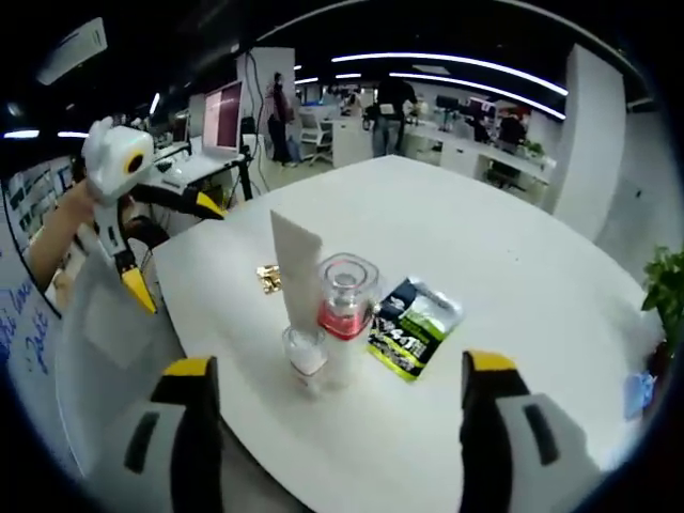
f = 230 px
The spot at pixel (359,343) — depth? (in millimetres) Answer in a sentence.
The camera is separated from the spot at pixel (359,343) by 177 mm.
Depth-wise, which is further back, the spot at pixel (268,94) or the spot at pixel (312,333)? Answer in a sentence.
Between the spot at pixel (268,94) and the spot at pixel (312,333), the greater distance from the camera belongs to the spot at pixel (268,94).
what depth is the spot at pixel (275,371) at
(in millimetres) Answer in a sentence.
The photo places the spot at pixel (275,371) at a depth of 242 mm.
How far from the camera would you say the spot at pixel (449,423) is? (in millimetres) Answer in a sentence.
The photo places the spot at pixel (449,423) at a depth of 180 mm.
